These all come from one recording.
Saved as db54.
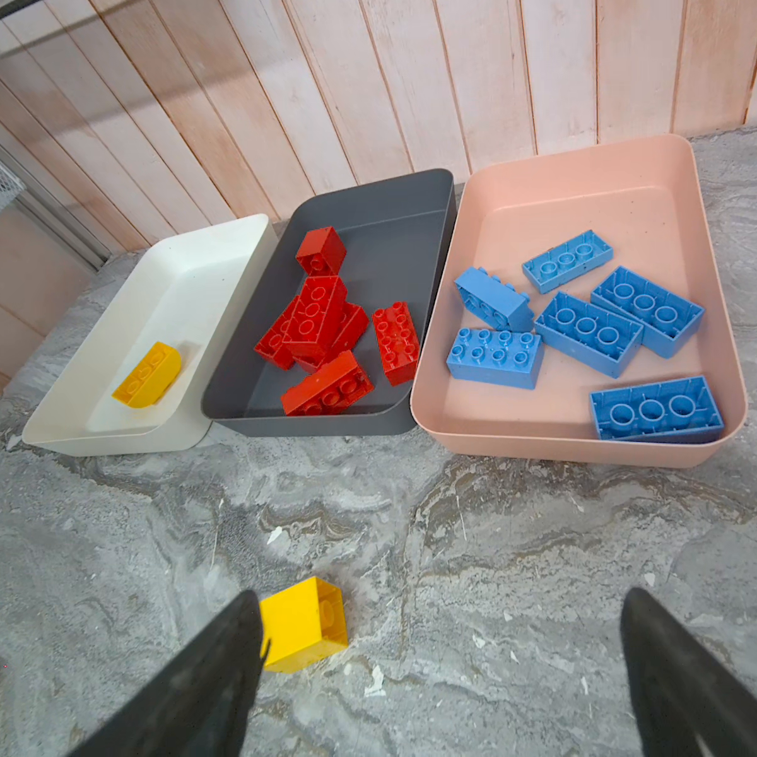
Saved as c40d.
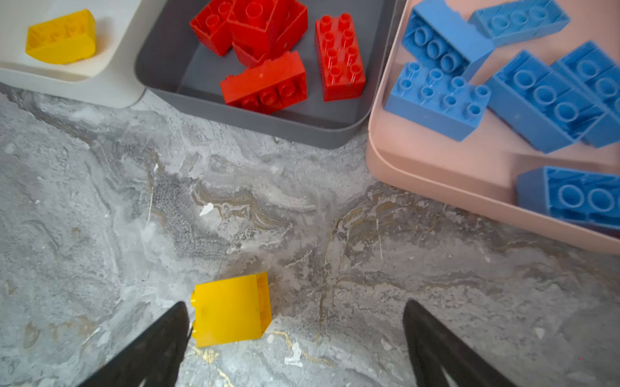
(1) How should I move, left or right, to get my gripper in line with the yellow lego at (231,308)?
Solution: The yellow lego at (231,308)? left.
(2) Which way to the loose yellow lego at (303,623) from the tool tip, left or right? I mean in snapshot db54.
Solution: The answer is left.
